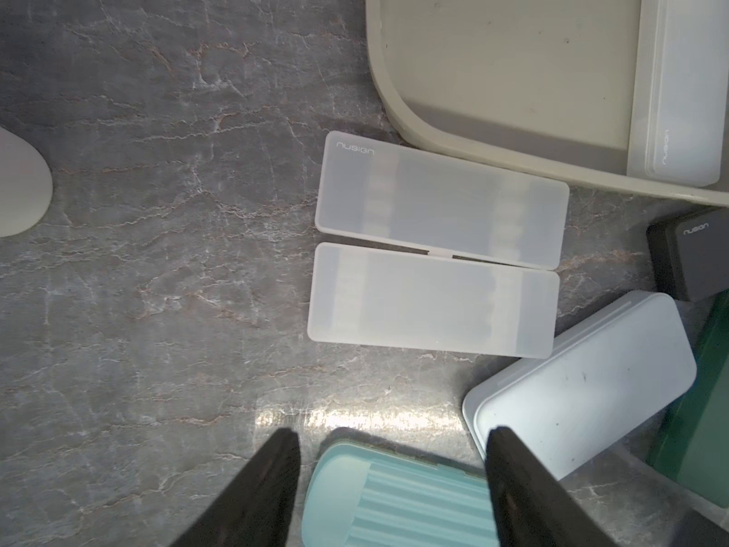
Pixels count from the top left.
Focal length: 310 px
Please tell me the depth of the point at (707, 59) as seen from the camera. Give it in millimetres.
235 millimetres

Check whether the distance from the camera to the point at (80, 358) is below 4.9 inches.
No

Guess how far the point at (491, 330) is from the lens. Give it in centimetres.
23.3 centimetres

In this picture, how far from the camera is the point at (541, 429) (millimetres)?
237 millimetres

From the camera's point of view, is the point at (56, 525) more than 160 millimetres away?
Yes

